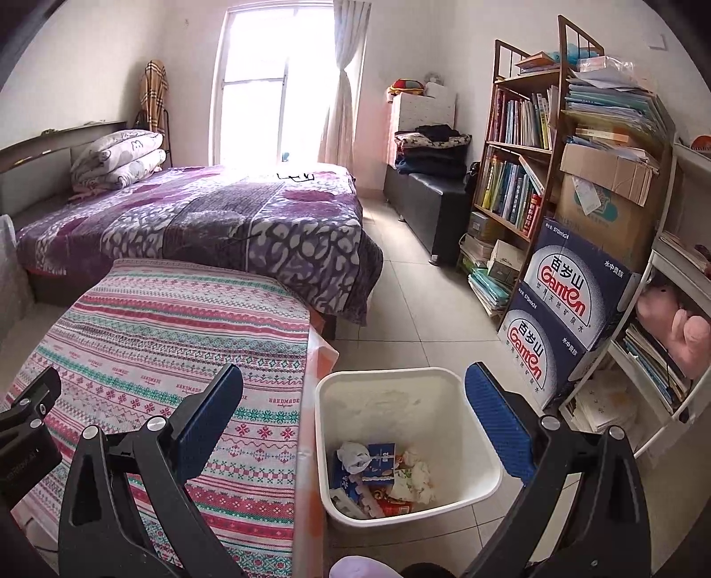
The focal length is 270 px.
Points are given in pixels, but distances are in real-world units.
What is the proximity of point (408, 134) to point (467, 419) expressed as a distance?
184.9 cm

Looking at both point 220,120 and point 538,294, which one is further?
point 220,120

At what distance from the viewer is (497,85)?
84.2 centimetres

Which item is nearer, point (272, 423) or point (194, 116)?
point (272, 423)

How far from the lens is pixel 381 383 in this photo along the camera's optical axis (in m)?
0.40

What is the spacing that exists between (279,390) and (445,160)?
1845 mm

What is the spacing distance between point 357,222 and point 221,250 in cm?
36.7

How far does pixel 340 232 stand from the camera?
2.175 ft

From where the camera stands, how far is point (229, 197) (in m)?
0.82

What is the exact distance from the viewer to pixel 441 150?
166.8 centimetres

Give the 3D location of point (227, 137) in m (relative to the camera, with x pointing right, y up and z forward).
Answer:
(-1.308, 1.564, 2.258)

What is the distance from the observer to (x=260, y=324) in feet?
1.48

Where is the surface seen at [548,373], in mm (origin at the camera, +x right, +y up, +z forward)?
(559, -241, 624)

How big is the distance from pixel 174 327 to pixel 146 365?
9.7 centimetres

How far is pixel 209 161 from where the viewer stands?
2.30m

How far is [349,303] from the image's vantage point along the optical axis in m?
0.69

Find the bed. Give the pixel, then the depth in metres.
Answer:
(191, 214), 0.673 metres

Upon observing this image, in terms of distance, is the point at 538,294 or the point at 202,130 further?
the point at 202,130
